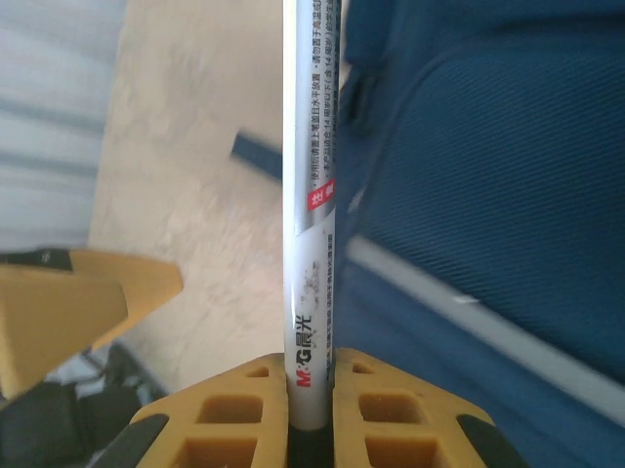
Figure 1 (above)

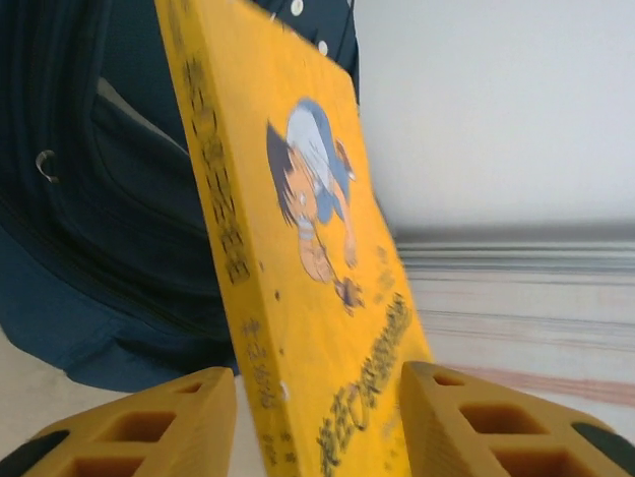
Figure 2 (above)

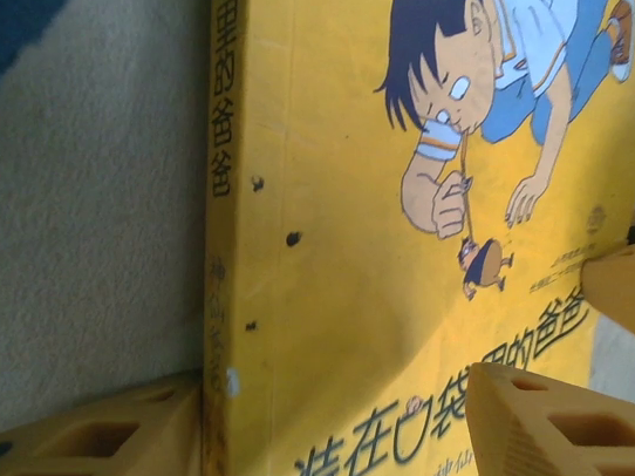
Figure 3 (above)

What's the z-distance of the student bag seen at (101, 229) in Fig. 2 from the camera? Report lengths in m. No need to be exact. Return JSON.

{"estimate_m": 0.20}

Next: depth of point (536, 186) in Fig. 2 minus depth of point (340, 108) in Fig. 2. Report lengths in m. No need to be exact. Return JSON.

{"estimate_m": 0.51}

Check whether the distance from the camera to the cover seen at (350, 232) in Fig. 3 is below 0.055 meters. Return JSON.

{"estimate": false}

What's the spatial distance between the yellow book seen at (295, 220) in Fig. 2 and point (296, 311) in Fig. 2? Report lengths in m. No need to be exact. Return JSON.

{"estimate_m": 0.03}

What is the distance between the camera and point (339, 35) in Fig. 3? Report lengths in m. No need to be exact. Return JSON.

{"estimate_m": 0.07}

